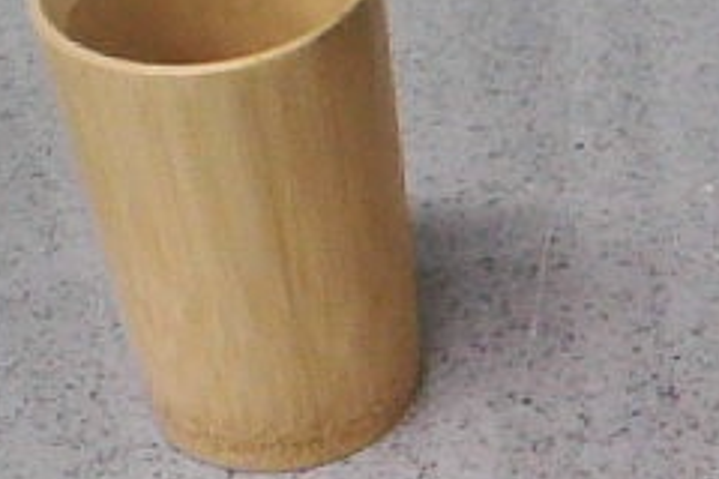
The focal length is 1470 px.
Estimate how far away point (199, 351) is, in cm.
36.1
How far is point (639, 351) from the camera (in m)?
0.42
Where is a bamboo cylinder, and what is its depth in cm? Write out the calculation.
Location: (214, 34)
Edge pixels: (97, 224), (398, 131)
Apparent size = √((398 - 97)² + (224 - 131)²) = 315 px
Actual size ≈ 7.3 cm
Distance = focal length · actual size / apparent size = 1470 · 7.3 / 315 = 34.1 cm
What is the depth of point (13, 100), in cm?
52.1
